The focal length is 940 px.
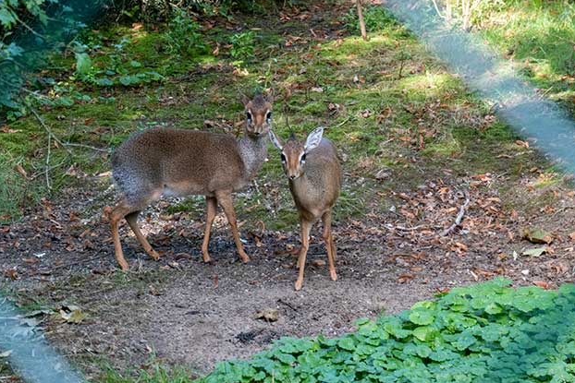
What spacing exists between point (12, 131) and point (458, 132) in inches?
137

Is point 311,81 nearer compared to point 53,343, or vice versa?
point 53,343

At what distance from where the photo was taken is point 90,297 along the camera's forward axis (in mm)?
4965

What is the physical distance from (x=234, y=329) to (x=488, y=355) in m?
1.26

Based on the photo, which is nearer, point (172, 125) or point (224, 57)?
point (172, 125)

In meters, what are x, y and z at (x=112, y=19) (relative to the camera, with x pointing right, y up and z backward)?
(-1.76, 1.73, -9.40)

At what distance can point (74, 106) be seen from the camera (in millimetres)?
7788

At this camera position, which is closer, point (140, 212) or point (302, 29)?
point (140, 212)

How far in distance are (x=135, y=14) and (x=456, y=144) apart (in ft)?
12.7

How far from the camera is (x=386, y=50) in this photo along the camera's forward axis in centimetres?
882

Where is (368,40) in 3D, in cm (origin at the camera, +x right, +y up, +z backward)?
(78, 146, -908)

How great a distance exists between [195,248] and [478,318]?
81.6 inches

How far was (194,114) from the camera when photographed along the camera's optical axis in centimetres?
767

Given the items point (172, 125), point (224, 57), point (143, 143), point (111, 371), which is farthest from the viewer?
point (224, 57)

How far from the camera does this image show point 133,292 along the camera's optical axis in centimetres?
513

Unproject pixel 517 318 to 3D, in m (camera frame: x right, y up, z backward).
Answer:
(1.12, -0.62, -4.58)

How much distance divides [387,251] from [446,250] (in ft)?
1.21

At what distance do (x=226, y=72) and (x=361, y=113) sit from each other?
151cm

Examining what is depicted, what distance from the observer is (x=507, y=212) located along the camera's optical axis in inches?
248

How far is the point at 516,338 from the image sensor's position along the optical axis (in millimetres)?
4391

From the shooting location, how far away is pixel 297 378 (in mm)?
4186

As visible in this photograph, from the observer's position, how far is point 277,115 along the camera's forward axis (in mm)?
7651

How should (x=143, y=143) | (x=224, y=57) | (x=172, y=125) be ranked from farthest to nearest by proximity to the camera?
(x=224, y=57), (x=172, y=125), (x=143, y=143)
